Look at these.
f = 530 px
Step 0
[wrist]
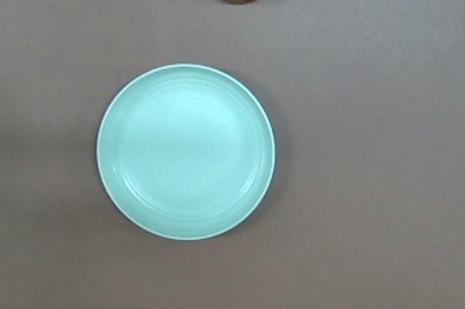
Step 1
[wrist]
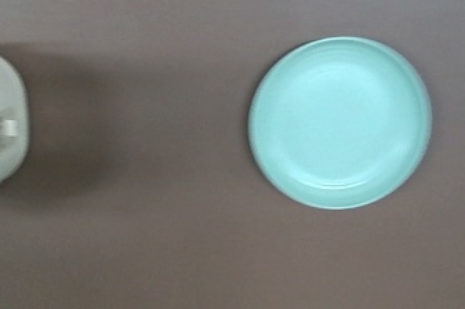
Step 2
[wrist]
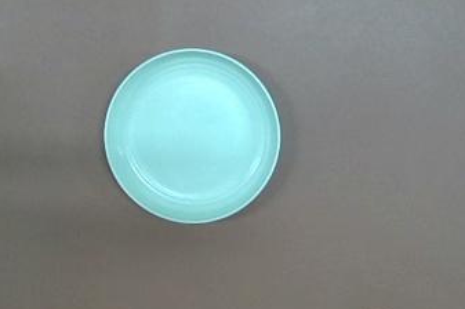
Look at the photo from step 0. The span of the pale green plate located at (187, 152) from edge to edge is 0.198 meters.
